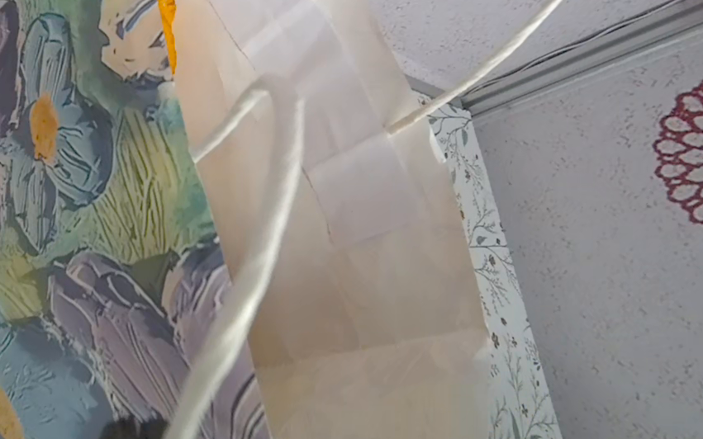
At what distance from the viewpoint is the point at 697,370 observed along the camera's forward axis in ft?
2.922

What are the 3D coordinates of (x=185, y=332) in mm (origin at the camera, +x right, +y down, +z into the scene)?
(-37, 25, 125)

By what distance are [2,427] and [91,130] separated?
0.527ft

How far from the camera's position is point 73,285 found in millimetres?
147

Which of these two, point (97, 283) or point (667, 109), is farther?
point (667, 109)

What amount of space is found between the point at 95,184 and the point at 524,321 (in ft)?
2.707

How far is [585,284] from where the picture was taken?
948 mm

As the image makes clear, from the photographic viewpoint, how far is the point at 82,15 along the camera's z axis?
5.06 inches

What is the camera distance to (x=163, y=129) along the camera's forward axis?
0.117 meters

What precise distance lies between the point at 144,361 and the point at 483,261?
2.455 ft

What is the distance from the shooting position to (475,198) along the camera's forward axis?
2.953 feet

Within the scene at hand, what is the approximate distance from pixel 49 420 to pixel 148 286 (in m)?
0.093

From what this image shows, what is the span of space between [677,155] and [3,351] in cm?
90.2

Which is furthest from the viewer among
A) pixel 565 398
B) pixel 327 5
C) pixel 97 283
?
pixel 565 398

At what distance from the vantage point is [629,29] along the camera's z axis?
930mm

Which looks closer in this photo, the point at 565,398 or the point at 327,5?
the point at 327,5

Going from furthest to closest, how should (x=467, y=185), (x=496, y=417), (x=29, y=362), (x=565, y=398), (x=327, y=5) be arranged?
(x=565, y=398)
(x=467, y=185)
(x=496, y=417)
(x=327, y=5)
(x=29, y=362)

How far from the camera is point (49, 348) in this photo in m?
0.165

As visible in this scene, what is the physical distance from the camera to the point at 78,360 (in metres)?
0.157

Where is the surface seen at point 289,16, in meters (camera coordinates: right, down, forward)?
(-0.023, -0.073, 0.214)

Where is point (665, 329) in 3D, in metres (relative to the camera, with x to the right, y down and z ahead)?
(0.357, 0.117, 0.905)

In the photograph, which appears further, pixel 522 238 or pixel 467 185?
pixel 522 238

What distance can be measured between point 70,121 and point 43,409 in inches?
4.24
